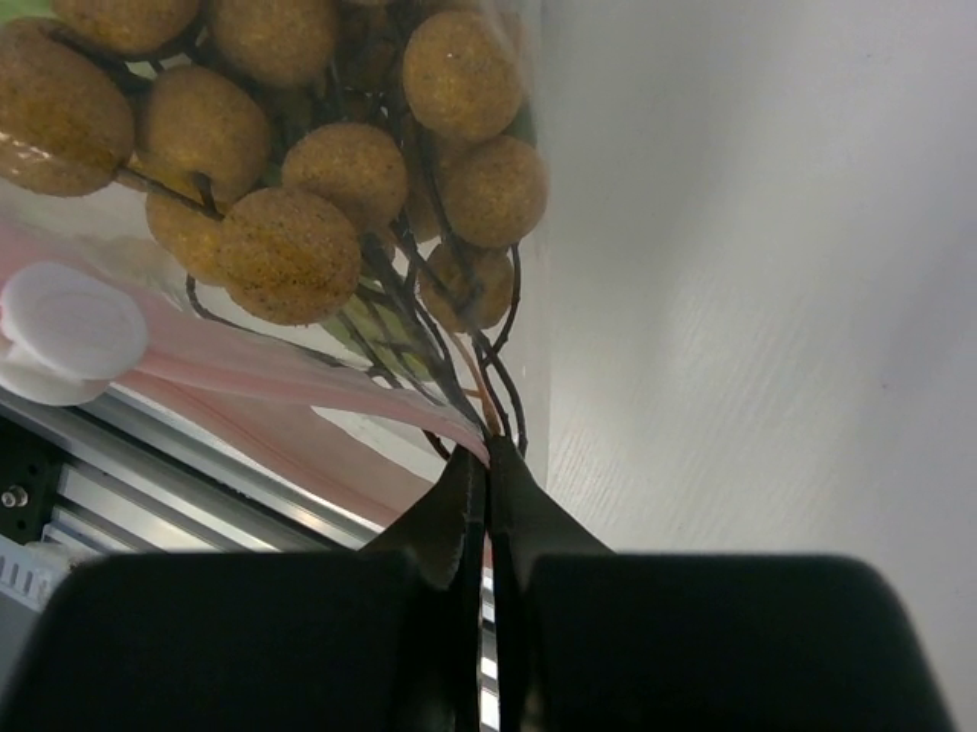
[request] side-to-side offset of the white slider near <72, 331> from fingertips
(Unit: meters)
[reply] 0.050 m to the left
